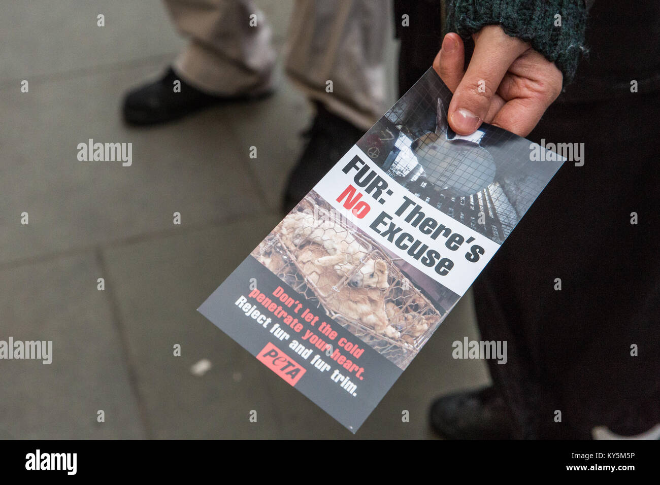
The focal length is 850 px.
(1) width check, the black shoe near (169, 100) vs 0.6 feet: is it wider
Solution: No
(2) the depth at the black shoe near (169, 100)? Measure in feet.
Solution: 4.9 feet
